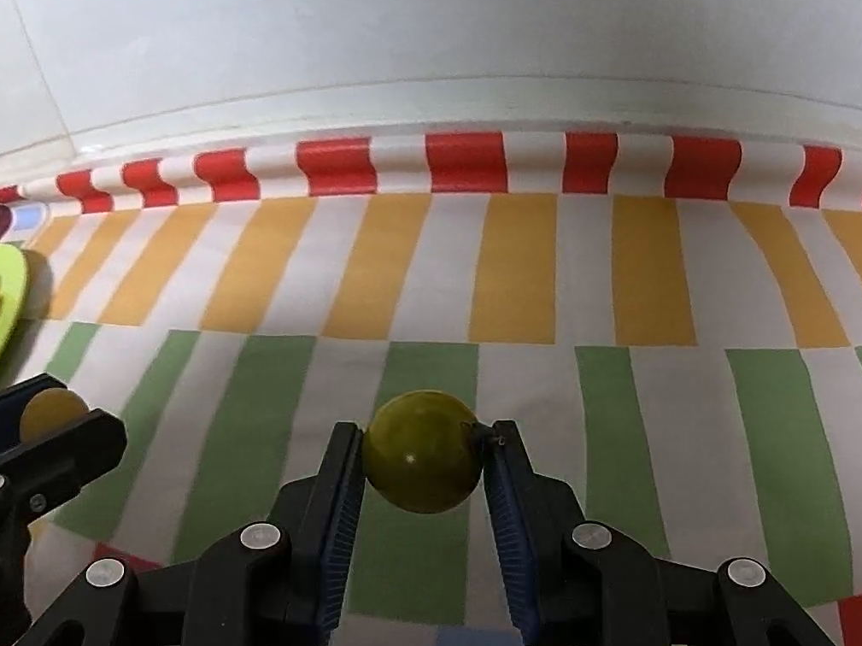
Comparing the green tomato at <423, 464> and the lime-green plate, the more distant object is the lime-green plate.
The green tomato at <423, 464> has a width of 25 millimetres.
